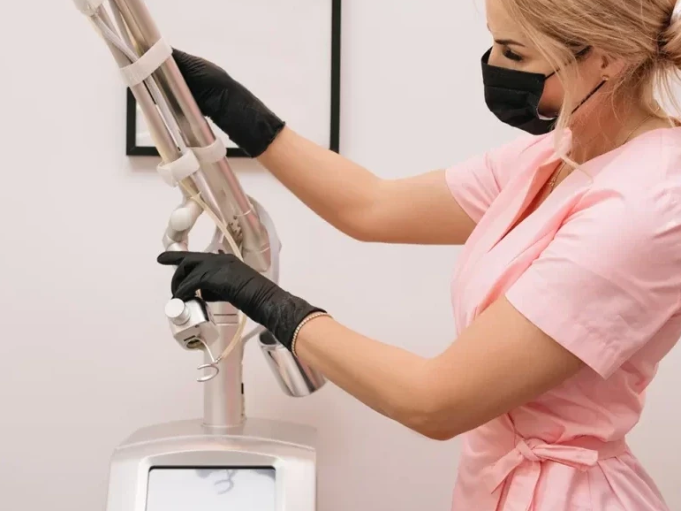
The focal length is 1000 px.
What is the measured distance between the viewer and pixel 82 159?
1.48 m

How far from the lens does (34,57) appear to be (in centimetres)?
147

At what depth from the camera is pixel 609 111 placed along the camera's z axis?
1.10 meters

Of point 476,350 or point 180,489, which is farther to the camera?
point 180,489

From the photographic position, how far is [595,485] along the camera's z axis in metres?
1.06

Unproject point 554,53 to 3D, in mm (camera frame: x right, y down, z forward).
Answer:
(215, -203, 1017)

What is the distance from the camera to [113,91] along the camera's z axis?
148 centimetres

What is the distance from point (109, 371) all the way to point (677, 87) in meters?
0.97

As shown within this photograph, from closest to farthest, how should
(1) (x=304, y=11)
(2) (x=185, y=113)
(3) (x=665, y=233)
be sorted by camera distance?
(3) (x=665, y=233)
(2) (x=185, y=113)
(1) (x=304, y=11)

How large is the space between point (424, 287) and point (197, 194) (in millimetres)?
477

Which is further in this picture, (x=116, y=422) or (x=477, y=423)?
(x=116, y=422)

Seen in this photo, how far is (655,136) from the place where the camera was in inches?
41.3

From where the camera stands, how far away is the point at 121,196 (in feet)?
4.88

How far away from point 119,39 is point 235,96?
0.78ft

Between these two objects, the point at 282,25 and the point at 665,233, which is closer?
the point at 665,233

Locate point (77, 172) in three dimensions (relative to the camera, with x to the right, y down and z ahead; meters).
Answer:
(-0.39, -0.12, 1.48)

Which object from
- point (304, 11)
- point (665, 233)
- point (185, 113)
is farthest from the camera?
point (304, 11)

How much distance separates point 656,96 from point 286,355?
22.6 inches

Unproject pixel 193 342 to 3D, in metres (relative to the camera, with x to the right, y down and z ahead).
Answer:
(-0.17, 0.10, 1.13)

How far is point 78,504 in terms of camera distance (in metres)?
1.49

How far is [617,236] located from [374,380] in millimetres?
279

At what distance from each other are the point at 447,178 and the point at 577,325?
405 millimetres

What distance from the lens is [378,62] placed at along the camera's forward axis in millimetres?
1505
